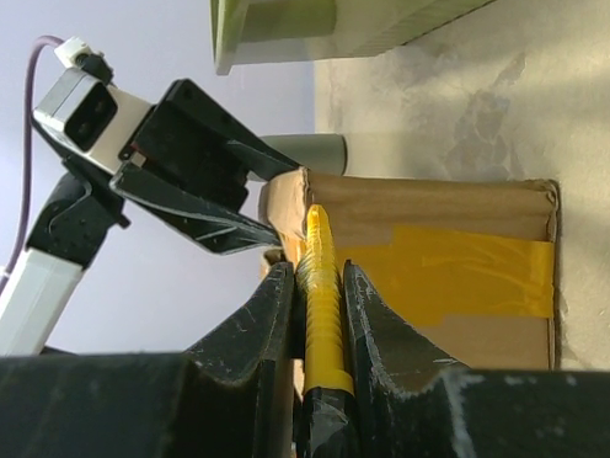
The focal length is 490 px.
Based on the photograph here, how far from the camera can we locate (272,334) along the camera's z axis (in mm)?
92

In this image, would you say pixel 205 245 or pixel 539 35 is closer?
pixel 539 35

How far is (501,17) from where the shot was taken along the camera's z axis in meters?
0.286

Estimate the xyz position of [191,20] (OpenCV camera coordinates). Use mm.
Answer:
(-183, -335, 771)

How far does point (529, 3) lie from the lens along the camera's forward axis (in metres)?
0.259

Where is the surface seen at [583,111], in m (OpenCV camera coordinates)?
(0.135, -0.057, 0.226)

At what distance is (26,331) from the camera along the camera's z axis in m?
0.474

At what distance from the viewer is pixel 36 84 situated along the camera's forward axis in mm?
751

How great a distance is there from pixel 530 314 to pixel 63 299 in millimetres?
412

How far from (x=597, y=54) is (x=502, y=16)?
8.6cm

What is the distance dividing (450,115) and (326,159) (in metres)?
0.288

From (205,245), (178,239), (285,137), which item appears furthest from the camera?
(178,239)

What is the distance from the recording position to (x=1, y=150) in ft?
2.512

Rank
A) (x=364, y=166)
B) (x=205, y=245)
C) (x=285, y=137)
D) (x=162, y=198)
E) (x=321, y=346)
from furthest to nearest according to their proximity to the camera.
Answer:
1. (x=285, y=137)
2. (x=364, y=166)
3. (x=205, y=245)
4. (x=162, y=198)
5. (x=321, y=346)

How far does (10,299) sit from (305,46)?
0.352 m

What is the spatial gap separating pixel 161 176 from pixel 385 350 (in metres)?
0.301

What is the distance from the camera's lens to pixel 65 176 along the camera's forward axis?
424mm

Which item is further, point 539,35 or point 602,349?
point 539,35

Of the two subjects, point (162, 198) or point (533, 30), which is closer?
point (533, 30)

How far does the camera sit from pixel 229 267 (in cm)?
88.9

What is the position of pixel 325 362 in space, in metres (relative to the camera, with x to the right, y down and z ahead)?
(0.004, 0.026, 0.094)

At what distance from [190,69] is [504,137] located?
622 mm

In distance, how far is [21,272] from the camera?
44.1cm
